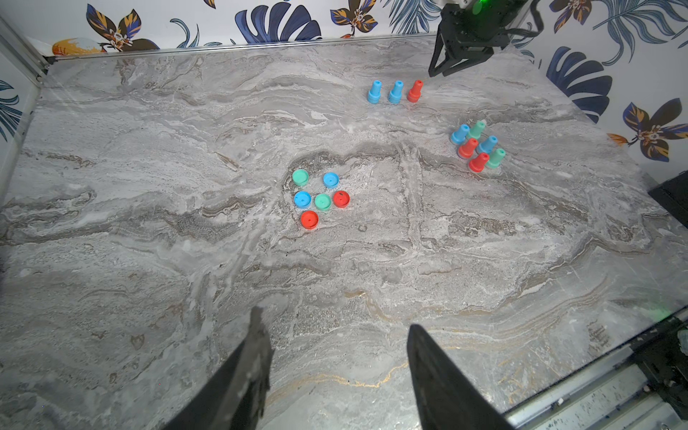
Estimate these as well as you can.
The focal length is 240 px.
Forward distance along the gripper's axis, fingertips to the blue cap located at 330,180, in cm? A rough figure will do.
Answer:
About 31 centimeters along the axis.
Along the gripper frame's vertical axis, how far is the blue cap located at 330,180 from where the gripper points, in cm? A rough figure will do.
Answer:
The TCP, moving up or down in the gripper's frame to center on the blue cap located at 330,180, needs to go 6 centimeters down.
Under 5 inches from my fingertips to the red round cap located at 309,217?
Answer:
No.
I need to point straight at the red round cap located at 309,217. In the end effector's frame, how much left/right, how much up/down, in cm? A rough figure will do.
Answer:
Shift 4 centimeters to the left and 9 centimeters down.
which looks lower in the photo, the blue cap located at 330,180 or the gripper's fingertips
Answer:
In the photo, the gripper's fingertips appear lower than the blue cap located at 330,180.
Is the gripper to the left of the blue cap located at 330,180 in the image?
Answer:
No.
